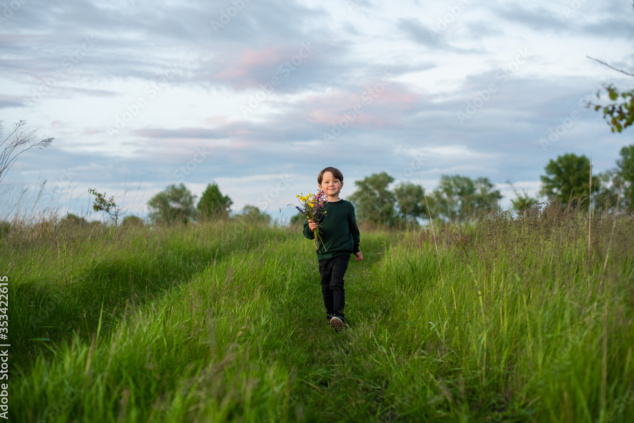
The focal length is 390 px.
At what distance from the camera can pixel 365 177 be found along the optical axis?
155ft

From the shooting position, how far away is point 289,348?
11.9 ft

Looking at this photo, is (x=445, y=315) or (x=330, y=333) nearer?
(x=445, y=315)

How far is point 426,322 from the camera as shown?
376 centimetres

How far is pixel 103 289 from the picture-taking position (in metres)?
5.46

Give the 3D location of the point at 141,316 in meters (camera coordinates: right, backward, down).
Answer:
(-1.61, -3.59, 0.96)

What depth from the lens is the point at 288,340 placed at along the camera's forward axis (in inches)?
155

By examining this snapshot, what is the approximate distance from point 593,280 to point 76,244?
7.12 m

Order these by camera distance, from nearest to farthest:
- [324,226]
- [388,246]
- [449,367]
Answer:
[449,367] → [324,226] → [388,246]

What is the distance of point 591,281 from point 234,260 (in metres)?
4.69

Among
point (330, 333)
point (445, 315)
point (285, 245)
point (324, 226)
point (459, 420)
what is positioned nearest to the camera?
point (459, 420)

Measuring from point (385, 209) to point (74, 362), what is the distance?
42.6 m

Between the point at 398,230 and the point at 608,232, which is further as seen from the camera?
the point at 398,230

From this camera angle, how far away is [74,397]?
223cm

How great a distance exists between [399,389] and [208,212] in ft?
31.6

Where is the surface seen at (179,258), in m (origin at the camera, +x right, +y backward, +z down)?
(-2.55, -7.24, 0.88)

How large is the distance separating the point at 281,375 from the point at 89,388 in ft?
3.87

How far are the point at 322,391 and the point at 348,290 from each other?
350 cm

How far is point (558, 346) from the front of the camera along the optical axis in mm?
2580

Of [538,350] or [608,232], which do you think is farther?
[608,232]

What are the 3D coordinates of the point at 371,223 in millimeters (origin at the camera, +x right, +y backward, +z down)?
(2447, -17495, 543)

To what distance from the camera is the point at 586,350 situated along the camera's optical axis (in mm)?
2373

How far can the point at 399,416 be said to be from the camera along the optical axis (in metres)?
2.66
